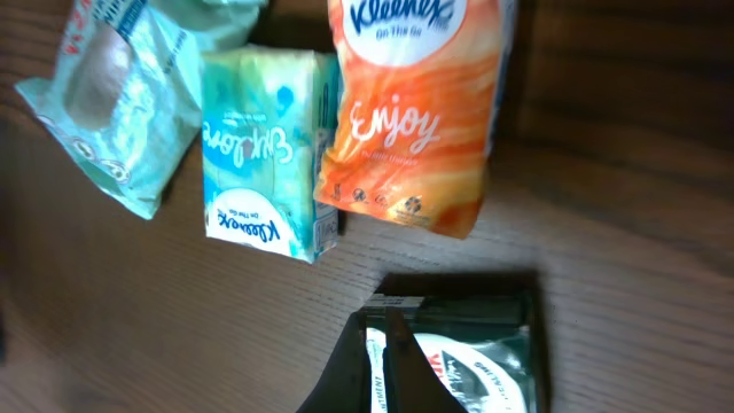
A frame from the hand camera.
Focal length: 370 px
### How big is the teal tissue pack at <268, 86> along its longest side?
A. 7.2 centimeters B. 11.3 centimeters
A. 7.2 centimeters

### Can you tell how far the teal wipes pack at <116, 107> is from the camera?
A. 25.5 centimeters B. 15.2 centimeters
B. 15.2 centimeters

### depth of the teal tissue pack at <268, 86>
A. 7.7 centimeters B. 12.6 centimeters C. 2.8 centimeters D. 4.7 centimeters
B. 12.6 centimeters

